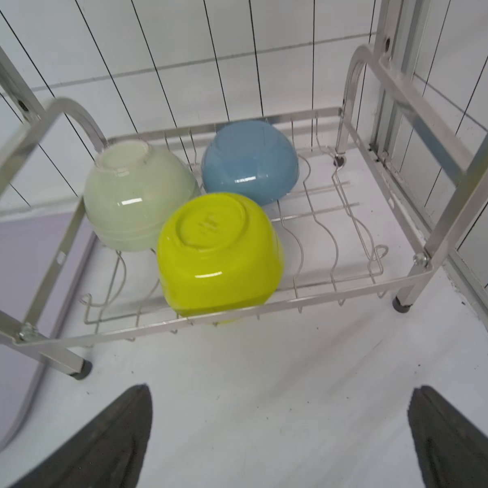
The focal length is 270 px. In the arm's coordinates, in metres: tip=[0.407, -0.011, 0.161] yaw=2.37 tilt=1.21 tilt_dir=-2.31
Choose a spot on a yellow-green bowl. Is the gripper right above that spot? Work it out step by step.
Yellow-green bowl: at (218, 253)
Where the gripper would land: (300, 459)
Gap right in the image ≈ -0.052 m
Gap up in the image ≈ 0.100 m
Image right, in the arm's axes = (cos(yaw), sin(yaw)) = (cos(2.37), sin(2.37)) = (-0.717, 0.697)
Image up, in the arm's axes = (-sin(yaw), cos(yaw)) = (-0.697, -0.717)
Move = gap right · image right + gap up · image up = -0.052 · (-0.717, 0.697) + 0.100 · (-0.697, -0.717) = (-0.032, -0.108) m
New position = tip + move = (0.407, -0.011) + (-0.032, -0.108) = (0.375, -0.119) m
Length of the move = √((-0.032)² + (-0.108)²) = 0.113 m
Lined up (within 0.02 m)? 0.113 ≥ 0.02, so no
